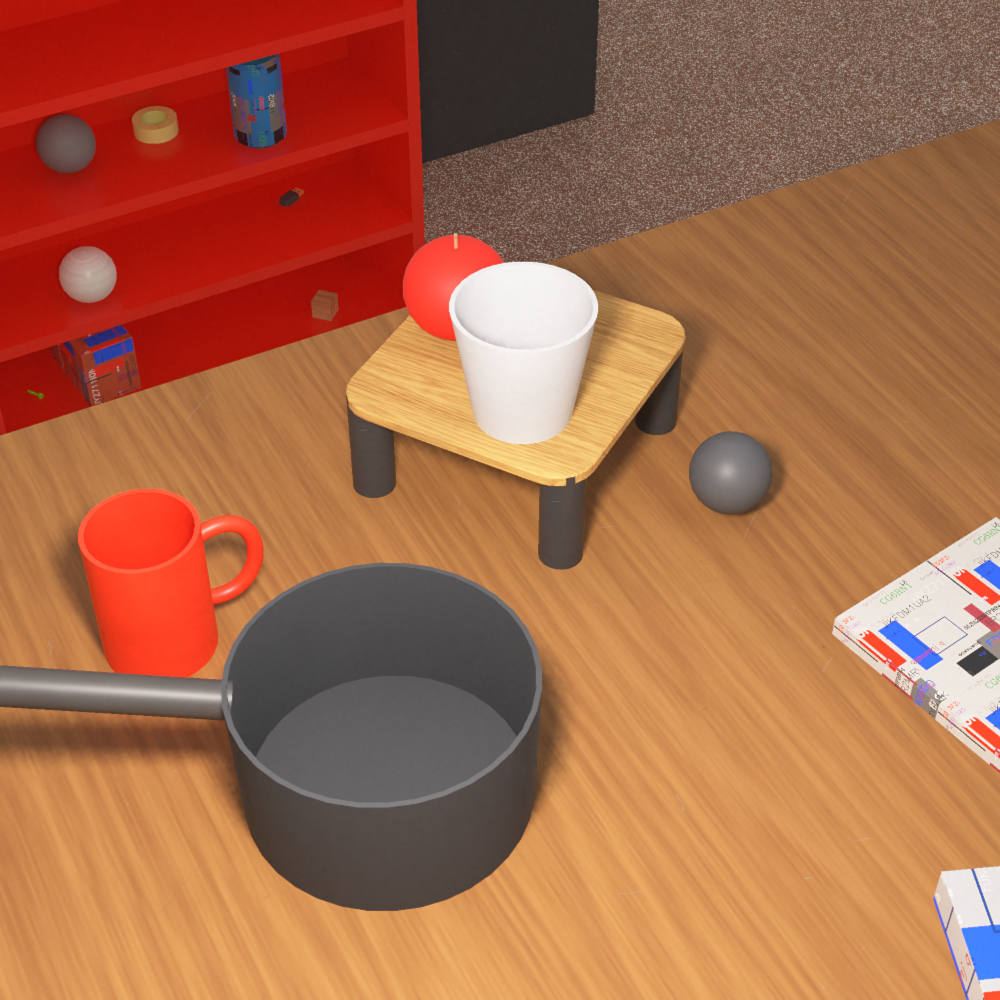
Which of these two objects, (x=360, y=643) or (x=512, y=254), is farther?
(x=512, y=254)

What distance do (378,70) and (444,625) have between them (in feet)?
4.275

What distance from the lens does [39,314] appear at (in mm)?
2111

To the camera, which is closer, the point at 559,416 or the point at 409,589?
the point at 409,589

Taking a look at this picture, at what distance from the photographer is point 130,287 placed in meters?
2.149

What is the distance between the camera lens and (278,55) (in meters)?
2.044

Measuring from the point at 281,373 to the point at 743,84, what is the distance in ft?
5.644

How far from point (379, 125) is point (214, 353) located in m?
0.378

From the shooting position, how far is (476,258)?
113.3cm

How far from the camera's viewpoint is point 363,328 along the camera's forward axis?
131.1 centimetres

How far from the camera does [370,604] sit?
3.350ft

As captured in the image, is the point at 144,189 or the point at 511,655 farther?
the point at 144,189

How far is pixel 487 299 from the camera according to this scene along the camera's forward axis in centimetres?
109.9

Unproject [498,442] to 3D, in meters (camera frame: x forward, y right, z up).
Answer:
(1.099, -0.001, 0.036)

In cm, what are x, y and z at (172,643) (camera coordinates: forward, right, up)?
(104.2, -19.2, -8.4)

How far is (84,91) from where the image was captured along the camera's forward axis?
1910 mm

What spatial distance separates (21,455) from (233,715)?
0.344m

